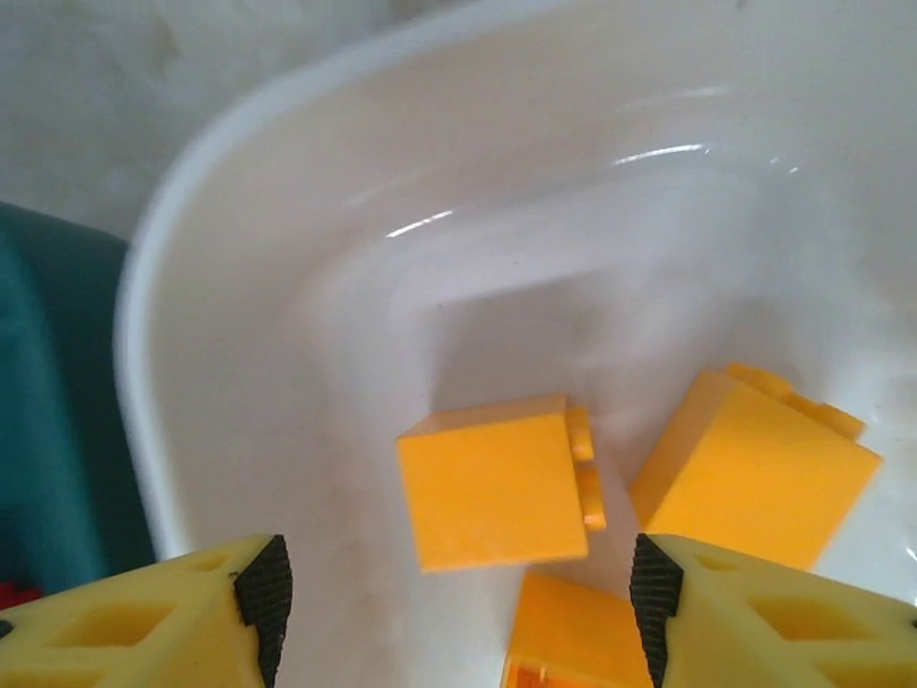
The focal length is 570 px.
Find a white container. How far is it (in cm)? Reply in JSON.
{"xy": [593, 201], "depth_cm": 13.9}
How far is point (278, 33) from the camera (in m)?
0.163
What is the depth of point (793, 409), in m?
0.111
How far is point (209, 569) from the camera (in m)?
0.077
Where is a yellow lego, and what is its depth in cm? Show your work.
Location: (497, 490)
Opposite edges: (407, 501), (595, 470)
Apparent size = √((595 - 407)² + (501 - 470)²) = 191 px
True size ≈ 4.2 cm
Distance = focal length · true size / apparent size = 570 · 4.2 / 191 = 12.5 cm
